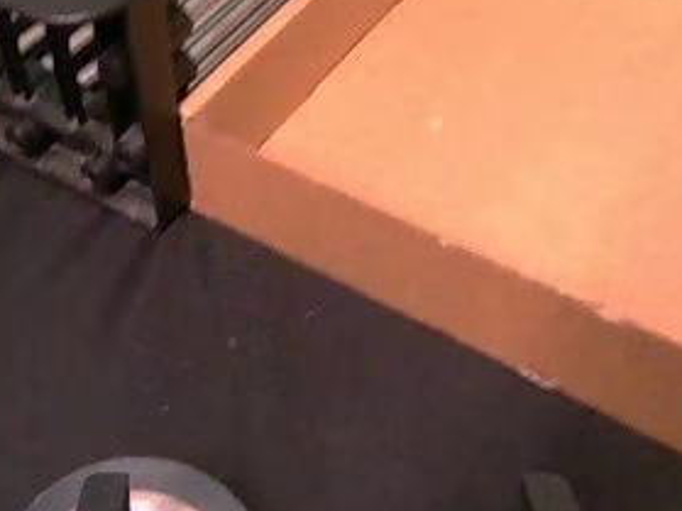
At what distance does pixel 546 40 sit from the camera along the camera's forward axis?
0.356 metres

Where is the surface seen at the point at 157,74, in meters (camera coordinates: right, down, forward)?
(-0.049, -0.048, 0.252)

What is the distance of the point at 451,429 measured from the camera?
0.817 ft

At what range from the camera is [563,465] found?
0.243 meters

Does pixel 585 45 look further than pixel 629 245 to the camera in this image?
Yes

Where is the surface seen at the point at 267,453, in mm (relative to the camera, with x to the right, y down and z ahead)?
(-19, 50, 244)

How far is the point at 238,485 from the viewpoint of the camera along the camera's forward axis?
238mm

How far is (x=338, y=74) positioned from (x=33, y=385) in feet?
0.508

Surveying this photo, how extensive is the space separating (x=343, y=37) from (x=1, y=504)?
0.194 m

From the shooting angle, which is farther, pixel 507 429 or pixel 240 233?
pixel 240 233

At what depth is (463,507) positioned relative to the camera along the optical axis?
0.236m

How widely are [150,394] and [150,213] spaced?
0.200 feet

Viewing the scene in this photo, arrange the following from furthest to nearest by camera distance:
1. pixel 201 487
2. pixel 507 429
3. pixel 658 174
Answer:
pixel 658 174, pixel 507 429, pixel 201 487

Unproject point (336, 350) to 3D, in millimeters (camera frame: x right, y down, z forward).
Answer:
(-2, 26, 264)

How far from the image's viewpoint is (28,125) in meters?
0.297

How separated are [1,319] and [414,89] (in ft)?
0.523

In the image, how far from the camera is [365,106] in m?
0.331

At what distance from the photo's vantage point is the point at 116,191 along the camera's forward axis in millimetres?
293

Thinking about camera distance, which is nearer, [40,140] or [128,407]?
[128,407]

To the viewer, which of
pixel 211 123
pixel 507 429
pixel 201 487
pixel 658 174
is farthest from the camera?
pixel 658 174

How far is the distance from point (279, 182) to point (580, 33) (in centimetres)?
15.6

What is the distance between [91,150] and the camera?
0.294 m

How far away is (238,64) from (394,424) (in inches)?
4.51
